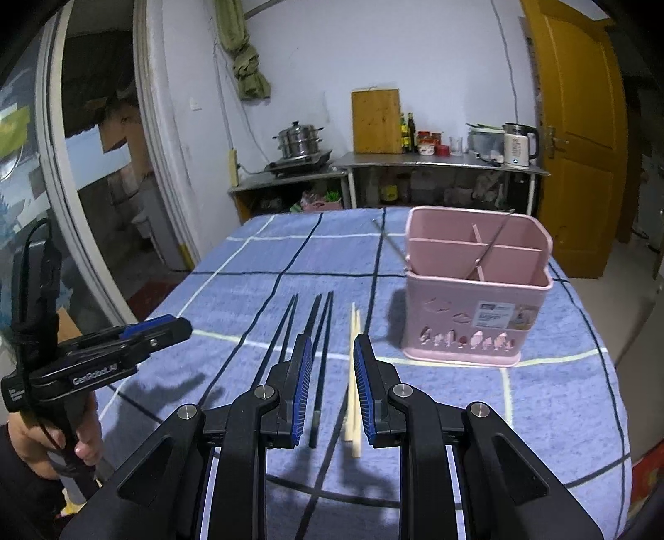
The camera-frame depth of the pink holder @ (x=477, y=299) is 0.198 m.
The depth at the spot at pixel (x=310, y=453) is 0.194 m.
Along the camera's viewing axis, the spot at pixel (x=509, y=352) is 0.219 m out.
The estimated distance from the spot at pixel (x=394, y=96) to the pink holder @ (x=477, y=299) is 1.555 m.
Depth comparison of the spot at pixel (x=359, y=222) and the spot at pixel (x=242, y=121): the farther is the spot at pixel (x=242, y=121).
